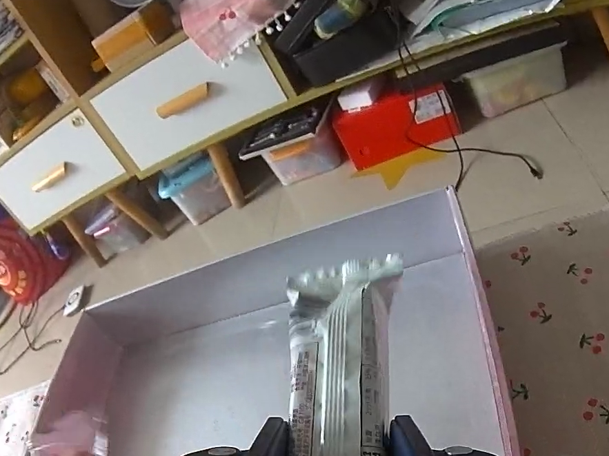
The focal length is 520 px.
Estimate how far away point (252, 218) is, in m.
1.06
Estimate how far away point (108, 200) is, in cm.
112.3
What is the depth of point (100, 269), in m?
1.23
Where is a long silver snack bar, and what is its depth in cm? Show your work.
Pixel: (337, 381)
Edge pixels: (289, 410), (389, 412)
Size in pixels = sqrt((389 - 289)^2 + (412 - 410)^2) = 100 px
Actual size: about 2.4 cm
Depth = focal length * actual size / size in pixels = 520 * 2.4 / 100 = 12.5 cm
